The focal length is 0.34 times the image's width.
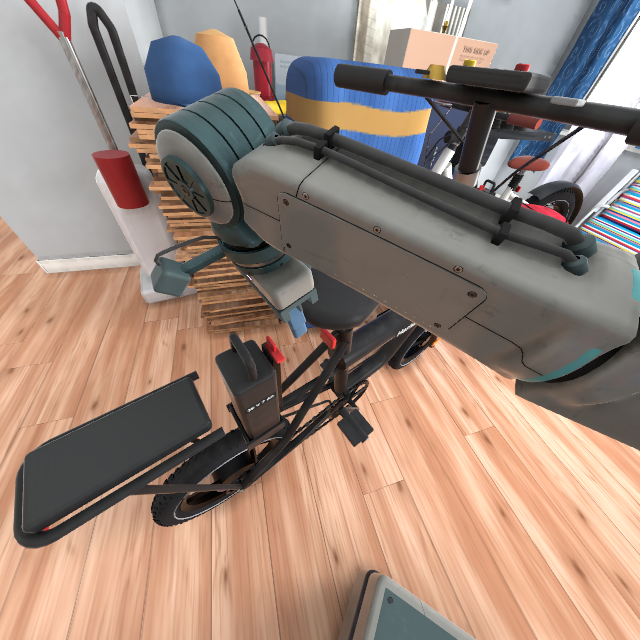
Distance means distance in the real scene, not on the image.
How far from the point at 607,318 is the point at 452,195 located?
86 millimetres

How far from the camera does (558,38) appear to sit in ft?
6.91

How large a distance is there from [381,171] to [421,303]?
78 millimetres

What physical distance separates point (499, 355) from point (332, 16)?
2.57 metres

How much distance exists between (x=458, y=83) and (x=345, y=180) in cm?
38.7

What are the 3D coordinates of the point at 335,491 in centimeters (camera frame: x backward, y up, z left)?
(-81.7, -58.0, -5.2)

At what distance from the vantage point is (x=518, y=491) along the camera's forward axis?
0.86 meters

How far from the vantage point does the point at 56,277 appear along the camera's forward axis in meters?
1.40

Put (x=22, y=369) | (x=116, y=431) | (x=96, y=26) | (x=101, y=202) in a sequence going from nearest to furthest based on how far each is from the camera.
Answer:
(x=116, y=431) → (x=96, y=26) → (x=22, y=369) → (x=101, y=202)

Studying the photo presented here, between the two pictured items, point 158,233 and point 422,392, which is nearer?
point 422,392

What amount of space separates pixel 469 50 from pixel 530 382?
1.90 m

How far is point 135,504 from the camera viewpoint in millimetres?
750

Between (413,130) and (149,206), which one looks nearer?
(413,130)

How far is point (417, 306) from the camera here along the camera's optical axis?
146 mm

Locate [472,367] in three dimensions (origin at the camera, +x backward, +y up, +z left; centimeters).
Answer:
(-122.1, -24.0, -77.1)

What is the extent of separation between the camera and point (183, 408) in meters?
0.37

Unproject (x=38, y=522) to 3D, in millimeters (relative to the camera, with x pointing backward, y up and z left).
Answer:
(-273, -229, 318)

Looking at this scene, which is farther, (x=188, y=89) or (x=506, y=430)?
(x=506, y=430)

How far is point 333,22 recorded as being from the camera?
5.452 feet

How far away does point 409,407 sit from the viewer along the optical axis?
1046 mm

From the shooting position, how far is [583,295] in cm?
10.1

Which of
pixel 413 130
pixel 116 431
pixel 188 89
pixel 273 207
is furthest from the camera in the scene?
pixel 413 130

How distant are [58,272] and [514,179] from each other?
2.71 metres
